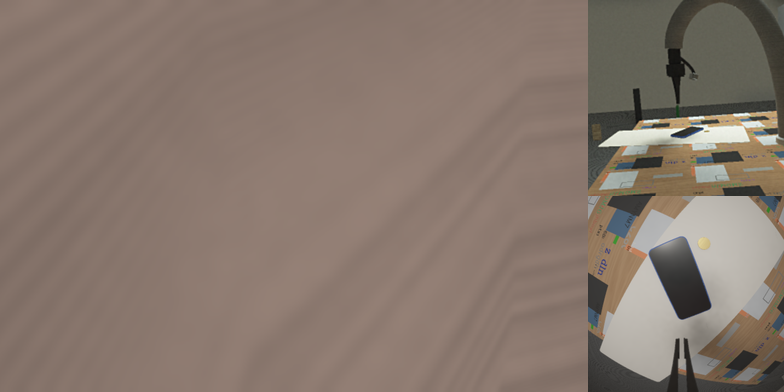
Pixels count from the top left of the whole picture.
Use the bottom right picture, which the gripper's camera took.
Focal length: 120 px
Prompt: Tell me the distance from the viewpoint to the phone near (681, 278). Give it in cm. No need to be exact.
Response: Relative to the camera, the phone near (681, 278) sits at a depth of 21 centimeters.

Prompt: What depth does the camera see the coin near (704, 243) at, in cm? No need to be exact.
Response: Relative to the camera, the coin near (704, 243) sits at a depth of 20 centimeters.

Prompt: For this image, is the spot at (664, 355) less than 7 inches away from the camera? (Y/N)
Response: N.

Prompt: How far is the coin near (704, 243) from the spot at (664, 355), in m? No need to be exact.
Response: The straight-line distance between the coin near (704, 243) and the spot at (664, 355) is 0.28 meters.

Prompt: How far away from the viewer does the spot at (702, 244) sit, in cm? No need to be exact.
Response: The z-distance from the camera to the spot at (702, 244) is 20 centimeters.

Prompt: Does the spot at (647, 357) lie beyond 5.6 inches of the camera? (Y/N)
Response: Y.

